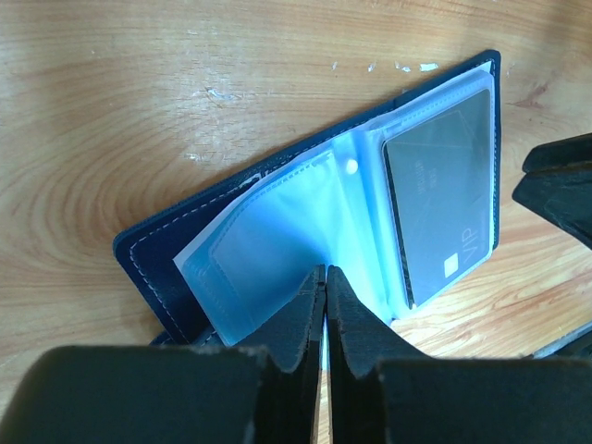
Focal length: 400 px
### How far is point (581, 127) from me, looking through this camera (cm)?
21.3 cm

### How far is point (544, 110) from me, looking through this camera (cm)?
18.9 cm

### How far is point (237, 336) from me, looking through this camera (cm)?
13.1 cm

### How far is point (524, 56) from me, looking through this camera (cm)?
16.6 cm

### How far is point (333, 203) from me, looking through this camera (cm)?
13.8 cm

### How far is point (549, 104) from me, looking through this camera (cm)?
19.0 cm

